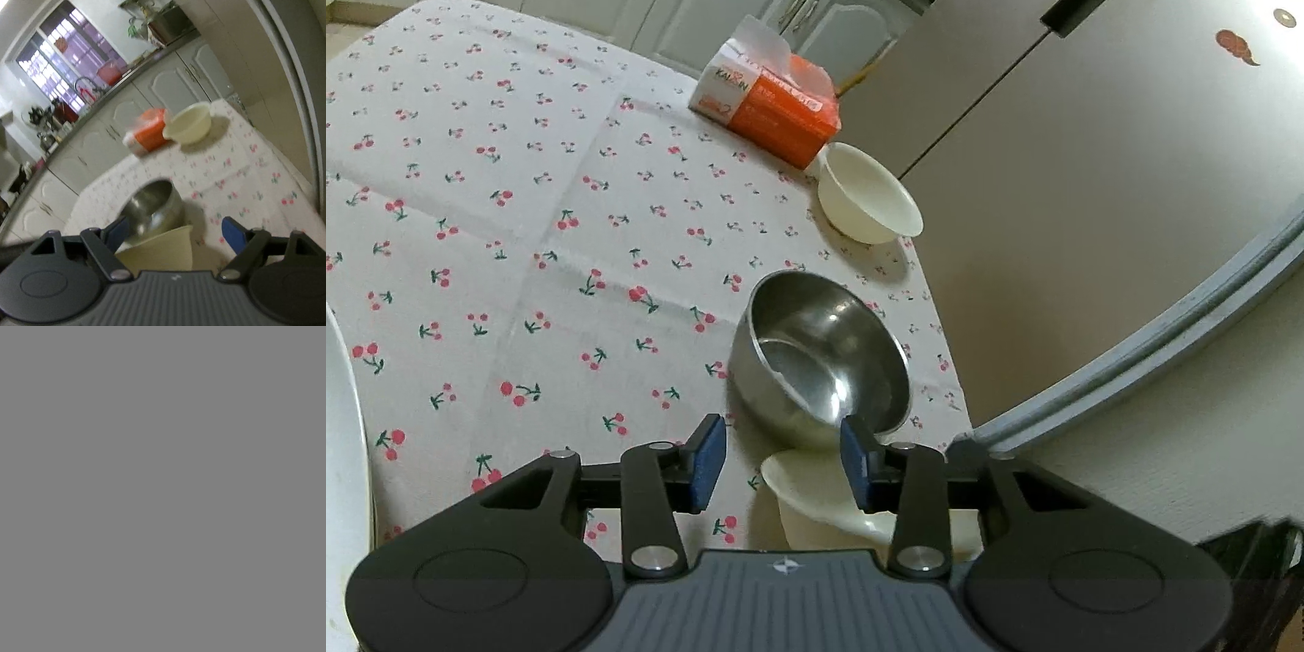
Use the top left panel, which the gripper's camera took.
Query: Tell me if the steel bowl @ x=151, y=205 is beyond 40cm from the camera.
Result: no
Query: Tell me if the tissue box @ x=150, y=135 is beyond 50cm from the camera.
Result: no
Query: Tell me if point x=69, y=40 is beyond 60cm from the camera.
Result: yes
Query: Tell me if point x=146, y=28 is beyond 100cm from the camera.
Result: yes
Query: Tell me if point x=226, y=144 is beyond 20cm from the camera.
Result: yes
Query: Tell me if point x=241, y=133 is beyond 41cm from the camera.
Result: no
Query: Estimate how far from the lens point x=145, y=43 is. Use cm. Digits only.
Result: 140.2
